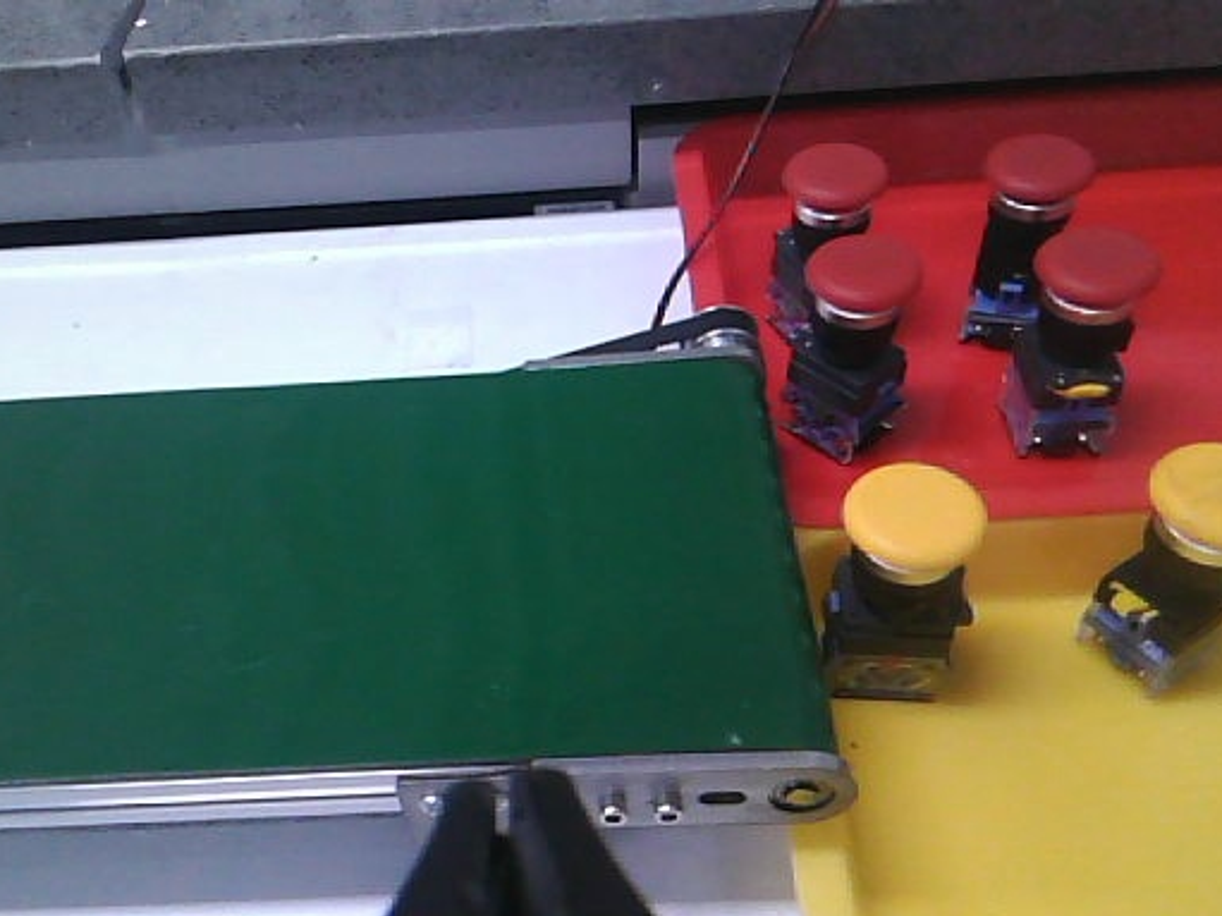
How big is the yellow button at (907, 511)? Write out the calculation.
Real size ~ 3.5 cm
Opposite edges: (864, 475), (964, 557)
Apparent size = sqrt((964 - 864)**2 + (557 - 475)**2) = 129 px
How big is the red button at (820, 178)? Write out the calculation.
Real size ~ 3.6 cm
Opposite edges: (783, 178), (886, 178)
Apparent size = 886 - 783 = 103 px
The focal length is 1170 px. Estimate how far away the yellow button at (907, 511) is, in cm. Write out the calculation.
Depth = focal length * real size / apparent size = 1170 * 3.5 / 129 = 31.7 cm
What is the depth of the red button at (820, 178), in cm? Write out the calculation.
Depth = focal length * real size / apparent size = 1170 * 3.6 / 103 = 40.9 cm
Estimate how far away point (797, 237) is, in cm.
45.2
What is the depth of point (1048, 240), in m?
0.43
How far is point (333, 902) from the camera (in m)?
0.35
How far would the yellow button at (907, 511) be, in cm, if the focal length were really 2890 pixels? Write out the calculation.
Depth = focal length * real size / apparent size = 2890 * 3.5 / 129 = 78.4 cm
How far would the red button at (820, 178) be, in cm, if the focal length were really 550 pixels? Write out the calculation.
Depth = focal length * real size / apparent size = 550 * 3.6 / 103 = 19.2 cm
